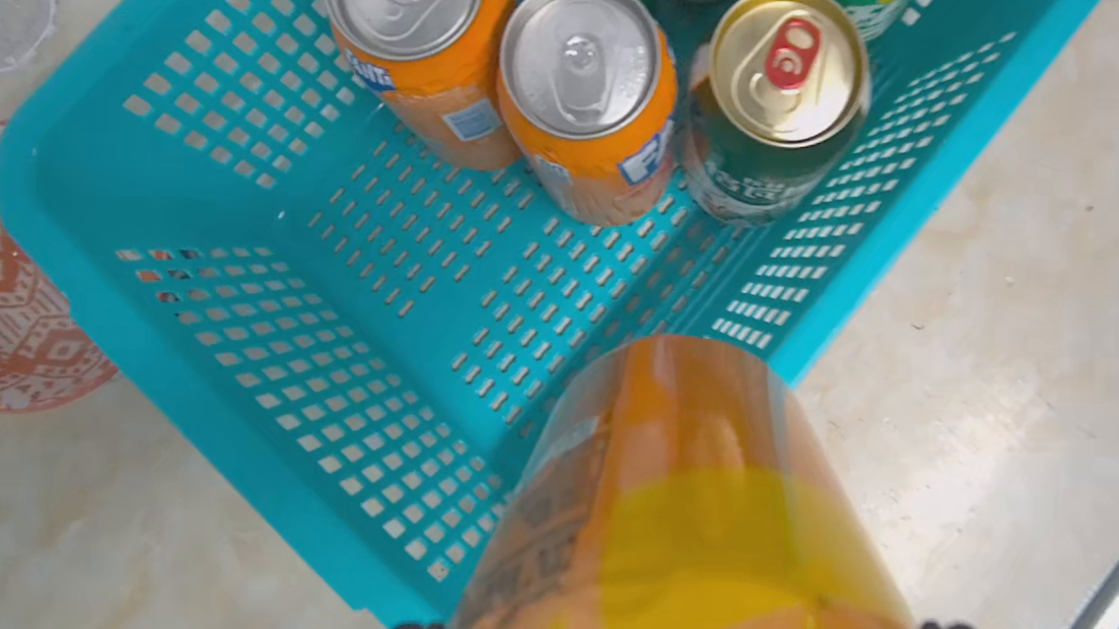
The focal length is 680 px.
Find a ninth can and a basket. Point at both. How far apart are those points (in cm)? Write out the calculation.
Ninth can: at (783, 90), depth ≈ 23.0 cm
Basket: at (350, 302), depth ≈ 32.7 cm
Gap across the image ≈ 20.4 cm
Depth gap = 32.7 - 23.0 = 9.7 cm
Straight-line distance = √(gap across the image² + depth gap²) = √(20.4² + 9.7²) = 22.6 cm
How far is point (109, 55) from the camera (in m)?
0.243
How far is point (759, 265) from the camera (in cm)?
31.8
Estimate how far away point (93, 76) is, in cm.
24.3
